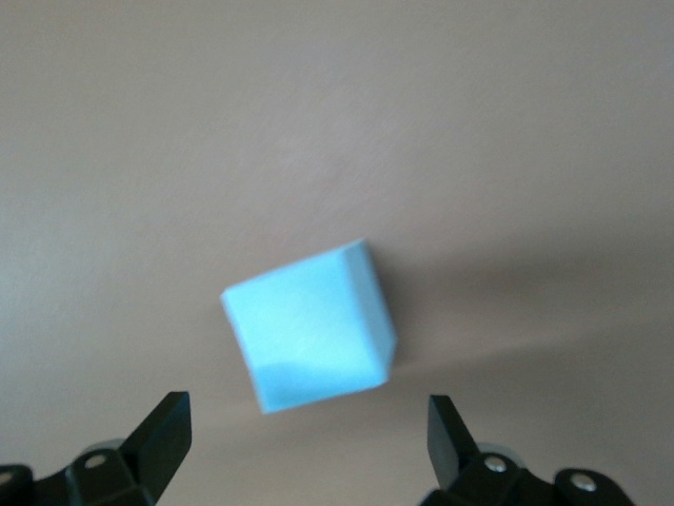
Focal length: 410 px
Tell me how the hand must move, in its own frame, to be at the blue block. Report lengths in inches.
left 0.1 / up 1.2 / forward 0.4
